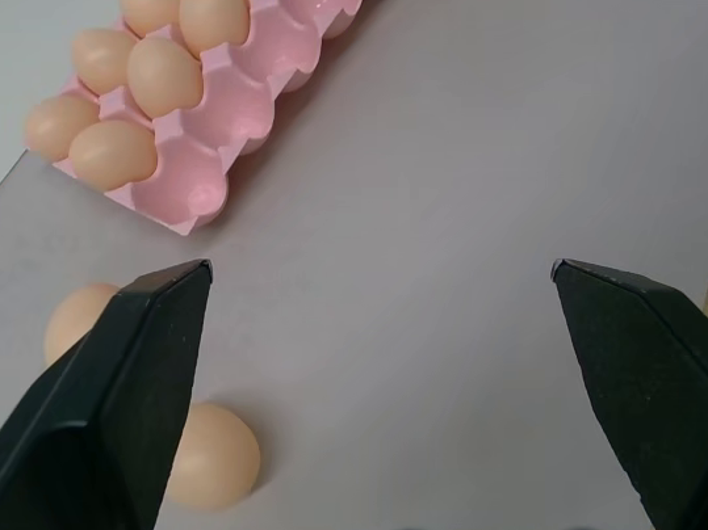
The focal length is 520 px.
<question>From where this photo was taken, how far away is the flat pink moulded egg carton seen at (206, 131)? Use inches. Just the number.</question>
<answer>10.4</answer>
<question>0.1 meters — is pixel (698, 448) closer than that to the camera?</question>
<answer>Yep.</answer>
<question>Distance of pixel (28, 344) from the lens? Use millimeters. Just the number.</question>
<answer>260</answer>
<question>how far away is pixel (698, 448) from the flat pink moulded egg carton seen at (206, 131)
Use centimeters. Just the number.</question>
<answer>25.0</answer>
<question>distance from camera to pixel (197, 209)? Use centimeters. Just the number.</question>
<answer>25.5</answer>
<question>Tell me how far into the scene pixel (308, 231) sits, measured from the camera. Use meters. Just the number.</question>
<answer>0.251</answer>
